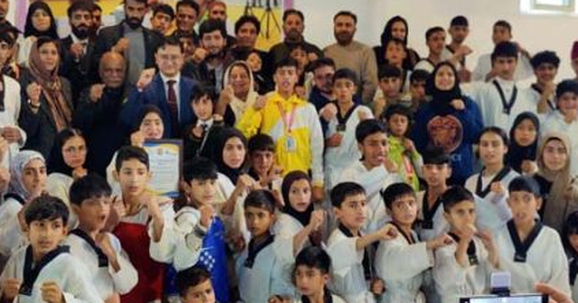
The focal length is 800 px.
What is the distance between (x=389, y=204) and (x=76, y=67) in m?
2.55

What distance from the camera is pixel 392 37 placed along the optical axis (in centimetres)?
713

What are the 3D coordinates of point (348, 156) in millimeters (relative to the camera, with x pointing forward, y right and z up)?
(5300, 392, -36)

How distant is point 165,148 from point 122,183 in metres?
0.33

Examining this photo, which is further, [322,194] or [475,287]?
[322,194]

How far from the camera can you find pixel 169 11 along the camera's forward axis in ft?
19.8

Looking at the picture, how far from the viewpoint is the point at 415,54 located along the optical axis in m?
7.34

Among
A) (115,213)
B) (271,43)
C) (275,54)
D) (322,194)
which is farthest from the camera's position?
(271,43)

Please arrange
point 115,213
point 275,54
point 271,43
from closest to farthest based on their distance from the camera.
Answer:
1. point 115,213
2. point 275,54
3. point 271,43

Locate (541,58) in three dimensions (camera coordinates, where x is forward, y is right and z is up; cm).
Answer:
(610, 190, 70)

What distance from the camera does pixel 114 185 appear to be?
4230 millimetres

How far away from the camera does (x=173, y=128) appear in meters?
5.00

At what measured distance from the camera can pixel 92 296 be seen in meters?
3.31

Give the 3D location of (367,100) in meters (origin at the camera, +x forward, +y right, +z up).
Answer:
(6.46, 0.63, 0.41)

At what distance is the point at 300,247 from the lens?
4.08 meters

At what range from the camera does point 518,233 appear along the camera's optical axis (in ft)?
14.3

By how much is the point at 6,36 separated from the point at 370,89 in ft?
9.82

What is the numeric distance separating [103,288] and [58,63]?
215 cm

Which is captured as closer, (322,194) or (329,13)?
(322,194)

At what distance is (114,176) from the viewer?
4.20 metres

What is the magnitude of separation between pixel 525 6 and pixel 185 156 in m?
5.78

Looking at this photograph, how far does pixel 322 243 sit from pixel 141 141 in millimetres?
1130

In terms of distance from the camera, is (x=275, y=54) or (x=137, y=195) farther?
(x=275, y=54)
